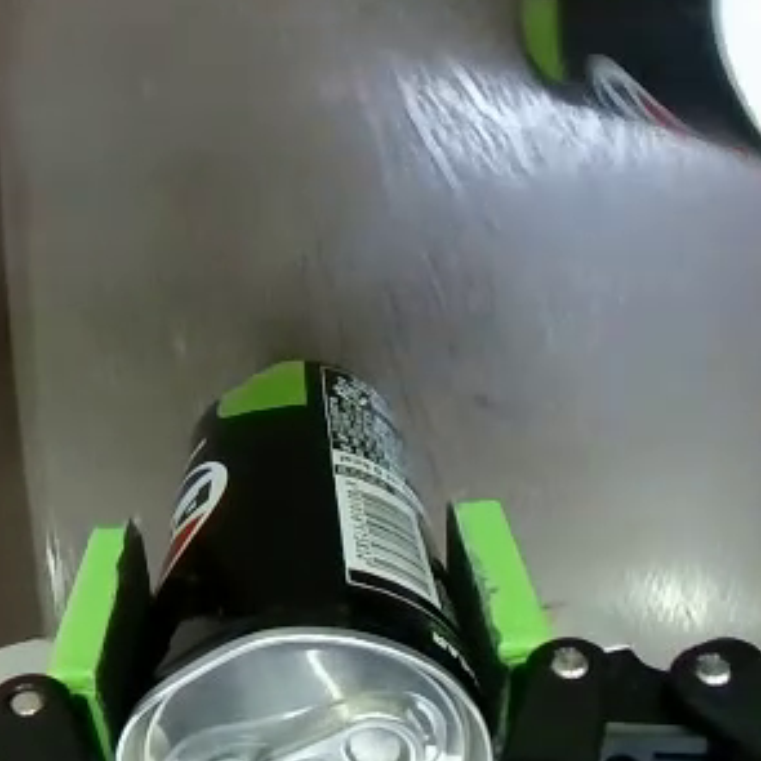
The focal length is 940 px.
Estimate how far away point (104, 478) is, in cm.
26.6
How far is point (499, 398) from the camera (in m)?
0.254
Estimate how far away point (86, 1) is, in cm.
22.7
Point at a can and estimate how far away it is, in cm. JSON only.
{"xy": [308, 733], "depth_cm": 10.5}
